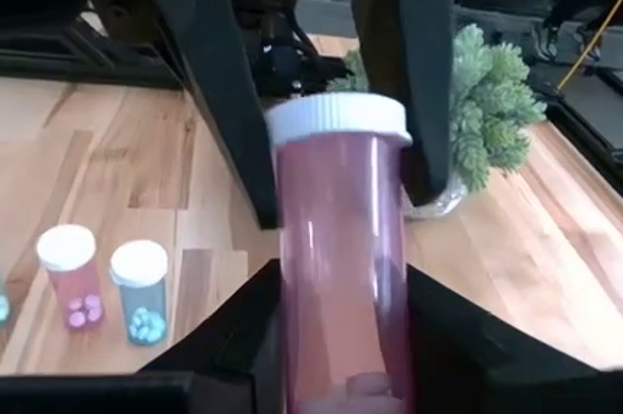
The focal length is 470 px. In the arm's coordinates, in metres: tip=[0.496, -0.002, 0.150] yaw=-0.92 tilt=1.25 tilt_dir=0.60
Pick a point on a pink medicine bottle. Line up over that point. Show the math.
Pink medicine bottle: at (341, 268)
Going straight down, the gripper lands at: (342, 275)
Gap right in the picture ≈ -0.006 m
Gap up in the picture ≈ -0.017 m
Picture right, in the arm's axes = (cos(yaw), sin(yaw)) = (cos(-0.92), sin(-0.92)) = (0.606, -0.796)
Picture up, in the arm's axes = (-sin(yaw), cos(yaw)) = (0.796, 0.606)
Move = gap right · picture right + gap up · picture up = -0.006 · (0.606, -0.796) + (-0.017) · (0.796, 0.606) = (-0.017, -0.006) m
New position = tip + move = (0.496, -0.002) + (-0.017, -0.006) = (0.479, -0.008) m
Distance to move = √((-0.017)² + (-0.006)²) = 0.018 m
Lined up before the move (within 0.02 m)? 0.018 < 0.02, so yes
